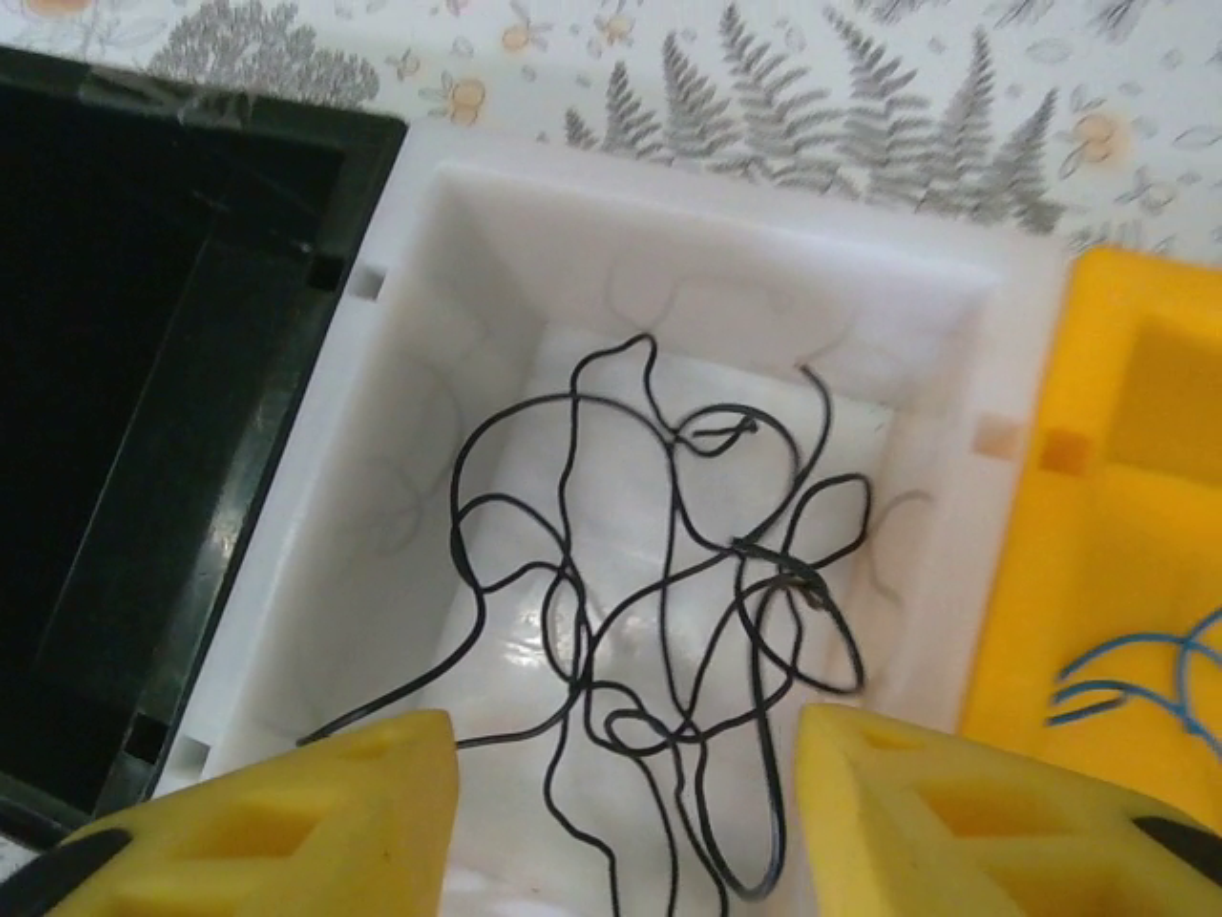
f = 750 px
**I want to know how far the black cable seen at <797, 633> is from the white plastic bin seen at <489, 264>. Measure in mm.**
About 114 millimeters

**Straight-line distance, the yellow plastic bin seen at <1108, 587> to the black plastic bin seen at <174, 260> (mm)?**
About 275 millimeters

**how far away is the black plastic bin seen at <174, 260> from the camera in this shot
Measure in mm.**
About 230 millimeters

